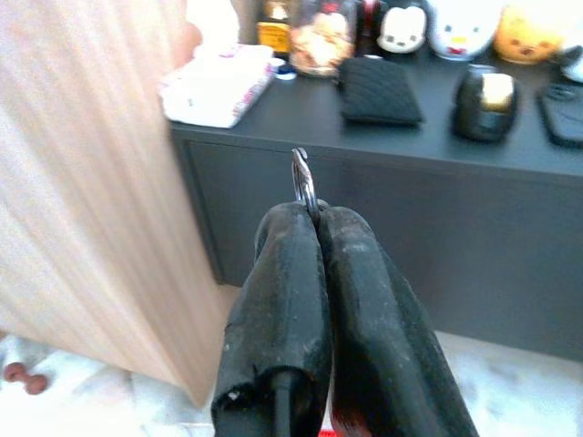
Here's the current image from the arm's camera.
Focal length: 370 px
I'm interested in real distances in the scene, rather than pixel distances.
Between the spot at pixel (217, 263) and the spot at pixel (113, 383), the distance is 0.429 metres.
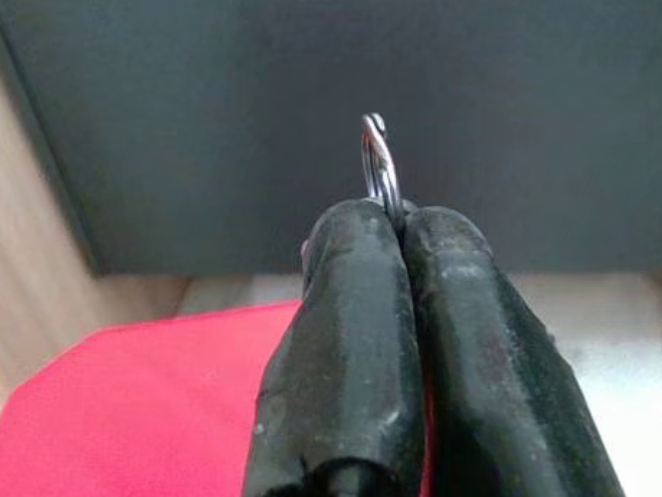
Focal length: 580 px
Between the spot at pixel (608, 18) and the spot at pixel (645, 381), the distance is 0.551 metres.
